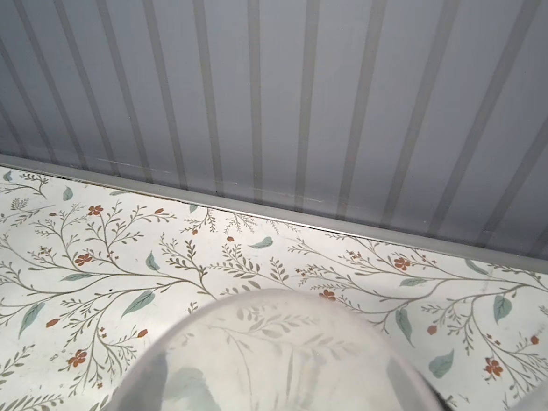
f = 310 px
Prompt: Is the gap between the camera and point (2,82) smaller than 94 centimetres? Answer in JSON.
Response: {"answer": true}

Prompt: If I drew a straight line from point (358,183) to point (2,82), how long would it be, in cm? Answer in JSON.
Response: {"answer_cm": 50}

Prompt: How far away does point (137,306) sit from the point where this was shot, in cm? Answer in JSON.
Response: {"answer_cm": 30}

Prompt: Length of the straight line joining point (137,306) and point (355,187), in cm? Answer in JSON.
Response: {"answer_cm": 26}

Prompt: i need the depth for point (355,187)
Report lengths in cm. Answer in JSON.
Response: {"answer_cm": 38}

